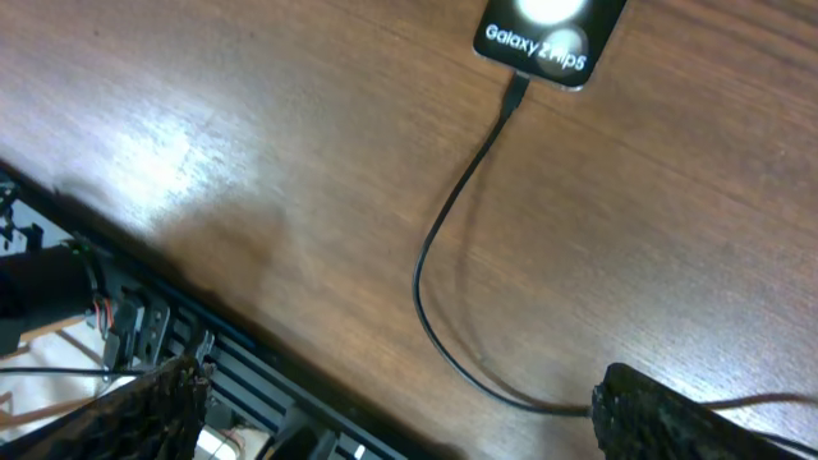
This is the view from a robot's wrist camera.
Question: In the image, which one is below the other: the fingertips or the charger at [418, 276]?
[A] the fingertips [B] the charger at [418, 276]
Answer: [A]

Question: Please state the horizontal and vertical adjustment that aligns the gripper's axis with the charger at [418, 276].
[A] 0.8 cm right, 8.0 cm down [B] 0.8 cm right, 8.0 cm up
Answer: [A]

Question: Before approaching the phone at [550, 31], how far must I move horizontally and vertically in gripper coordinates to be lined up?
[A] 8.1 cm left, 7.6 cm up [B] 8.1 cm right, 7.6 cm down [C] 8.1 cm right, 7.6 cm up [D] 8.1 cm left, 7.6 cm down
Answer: [C]

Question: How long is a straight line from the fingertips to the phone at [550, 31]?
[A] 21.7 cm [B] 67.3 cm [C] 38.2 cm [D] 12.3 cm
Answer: [A]

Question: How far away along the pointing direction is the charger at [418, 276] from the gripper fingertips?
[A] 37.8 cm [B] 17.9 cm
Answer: [B]

